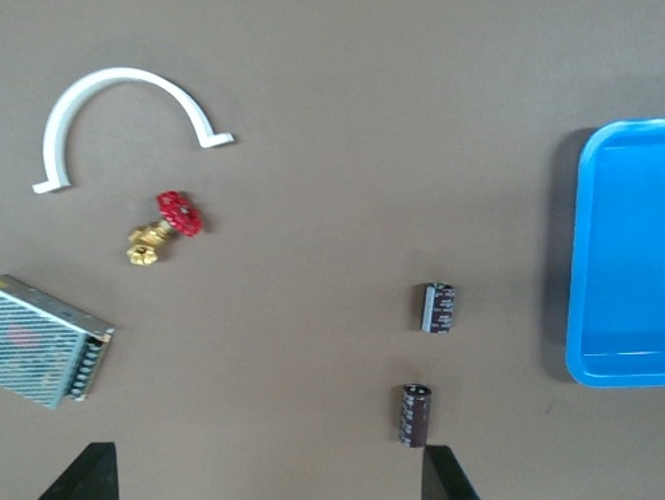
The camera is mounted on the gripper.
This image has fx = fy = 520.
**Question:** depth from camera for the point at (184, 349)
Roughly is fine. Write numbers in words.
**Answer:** Five hundred forty-seven millimetres

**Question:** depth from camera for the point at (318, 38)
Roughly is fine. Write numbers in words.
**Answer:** Five hundred one millimetres

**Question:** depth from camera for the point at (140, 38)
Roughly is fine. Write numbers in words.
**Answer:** Four hundred ninety-four millimetres

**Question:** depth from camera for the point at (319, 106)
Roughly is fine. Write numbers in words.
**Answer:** Five hundred eleven millimetres

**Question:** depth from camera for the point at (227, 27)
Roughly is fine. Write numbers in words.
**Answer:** Four hundred ninety-six millimetres

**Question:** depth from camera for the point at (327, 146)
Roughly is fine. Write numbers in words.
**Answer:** Five hundred eighteen millimetres

